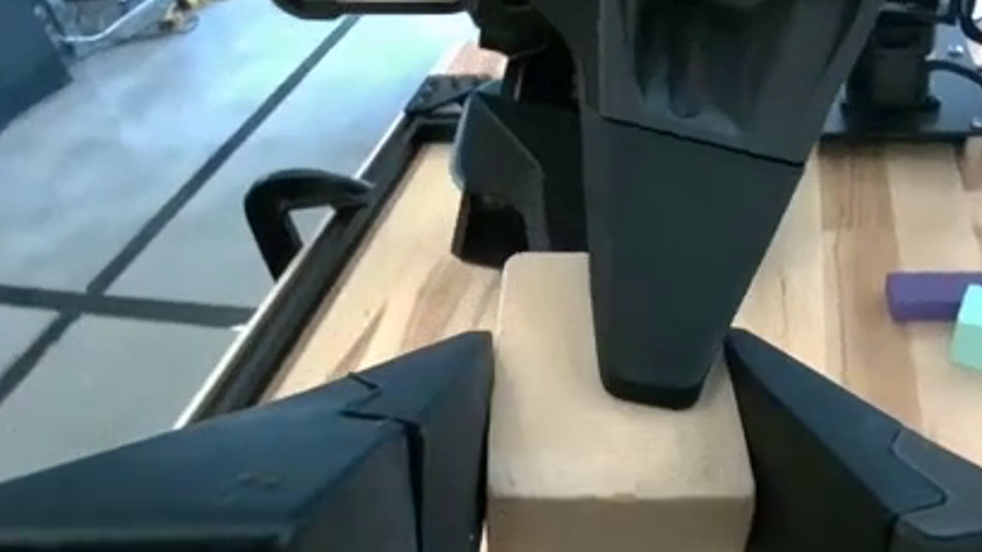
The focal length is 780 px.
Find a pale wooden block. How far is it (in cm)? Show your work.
Location: (618, 476)
Edge pixels: (488, 457), (747, 457)
Size in the image = 747 − 488 = 259 px
True size ≈ 3.0 cm
Depth = focal length × true size ÷ size in the image = 780 × 3.0 ÷ 259 = 9.0 cm
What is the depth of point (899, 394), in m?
0.388
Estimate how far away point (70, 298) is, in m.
2.026
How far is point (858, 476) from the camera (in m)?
0.066
